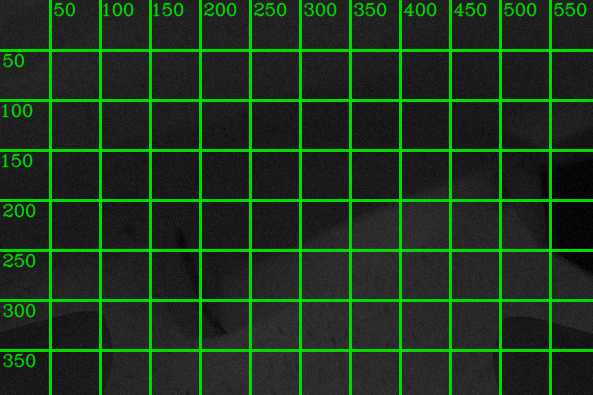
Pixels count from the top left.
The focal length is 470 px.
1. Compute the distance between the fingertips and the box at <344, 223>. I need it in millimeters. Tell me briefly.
74 millimeters, roughly.
